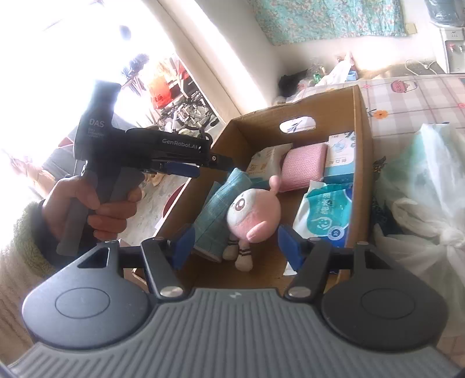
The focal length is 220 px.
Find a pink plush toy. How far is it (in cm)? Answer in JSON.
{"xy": [254, 214], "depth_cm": 30.9}
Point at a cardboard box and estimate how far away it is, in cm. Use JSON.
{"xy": [339, 110], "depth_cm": 36.2}
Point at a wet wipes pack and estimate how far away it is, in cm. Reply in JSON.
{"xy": [323, 213], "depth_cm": 28.1}
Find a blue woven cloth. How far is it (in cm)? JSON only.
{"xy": [212, 231], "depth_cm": 35.2}
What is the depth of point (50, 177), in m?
1.271
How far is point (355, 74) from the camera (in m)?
1.442
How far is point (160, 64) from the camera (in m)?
2.418
